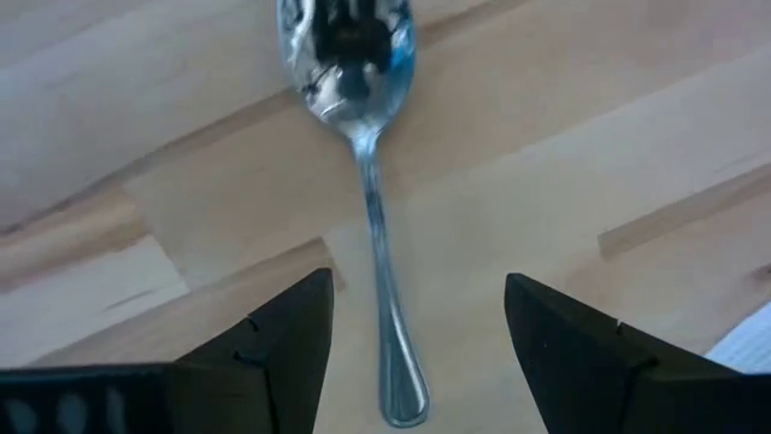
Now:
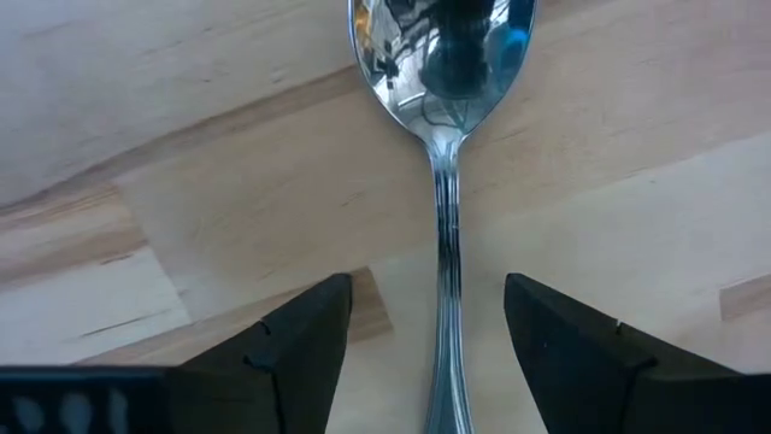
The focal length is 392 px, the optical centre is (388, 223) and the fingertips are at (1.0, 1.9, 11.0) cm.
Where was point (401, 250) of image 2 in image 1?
[344, 220]
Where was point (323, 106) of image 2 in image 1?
[271, 119]
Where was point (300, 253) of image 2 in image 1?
[267, 230]
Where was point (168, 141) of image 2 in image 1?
[161, 153]
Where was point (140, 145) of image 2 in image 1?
[140, 157]
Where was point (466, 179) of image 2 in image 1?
[386, 164]
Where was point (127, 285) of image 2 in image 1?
[136, 266]
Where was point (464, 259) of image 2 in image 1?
[390, 229]
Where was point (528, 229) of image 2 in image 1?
[439, 198]
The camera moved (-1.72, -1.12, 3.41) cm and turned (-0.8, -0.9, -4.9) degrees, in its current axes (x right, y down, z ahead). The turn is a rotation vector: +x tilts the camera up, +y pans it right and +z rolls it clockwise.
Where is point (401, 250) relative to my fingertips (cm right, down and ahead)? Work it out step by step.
In image 1: (344, 220)
Lens distortion: small
Without the rotation = (344, 220) rotated by (0.8, 0.9, 4.9) degrees = (351, 211)
Shift in x = 351 − 401 = -50 px
Pixels from centre = 351 − 388 = -37 px
Depth = (focal length × move right − pixels from centre × move ahead) ÷ shift = (392 × (-1.72) − (-37) × 3.41) ÷ (-50) = (-674.24 − (-126.17)) ÷ (-50) = -548.07 ÷ (-50) = 11.0 cm
Right of the camera = (x − centre x) × depth ÷ focal length = (401 − 388) × 11.0 ÷ 392 = 0.4 cm
Down from the camera = (y − centre y) × depth ÷ focal length = (250 − 223) × 11.0 ÷ 392 = 0.8 cm
From the fingertips = (right, down, depth) − fingertips = (0.4, 0.8, 11.0) − (1.0, 1.9, 11.0) = (-0.6, -1.1, 0.0) cm
If I closed now, would that point be between the fingertips? maybe
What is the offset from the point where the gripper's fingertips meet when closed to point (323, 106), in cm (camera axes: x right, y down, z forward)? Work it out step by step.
In image 1: (271, 119)
Lens distortion: small
Without the rotation = (271, 119) rotated by (0.8, 0.9, 4.9) degrees = (287, 104)
Shift in x = 287 − 323 = -36 px
Pixels from centre = 287 − 388 = -101 px
Depth = (focal length × move right − pixels from centre × move ahead) ÷ shift = (392 × (-1.72) − (-101) × 3.41) ÷ (-36) = (-674.24 − (-344.41)) ÷ (-36) = -329.83 ÷ (-36) = 9.2 cm
Right of the camera = (x − centre x) × depth ÷ focal length = (323 − 388) × 9.2 ÷ 392 = -1.5 cm
Down from the camera = (y − centre y) × depth ÷ focal length = (106 − 223) × 9.2 ÷ 392 = -2.7 cm
From the fingertips = (right, down, depth) − fingertips = (-1.5, -2.7, 9.2) − (1.0, 1.9, 11.0) = (-2.5, -4.6, -1.8) cm
If I closed now, would that point be between the fingertips? no
